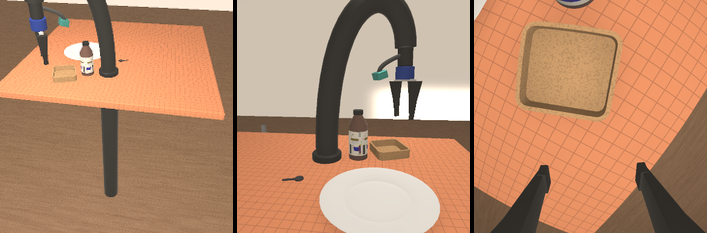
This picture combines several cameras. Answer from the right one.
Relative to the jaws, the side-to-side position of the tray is 28 mm to the left.
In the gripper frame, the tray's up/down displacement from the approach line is 76 mm up.
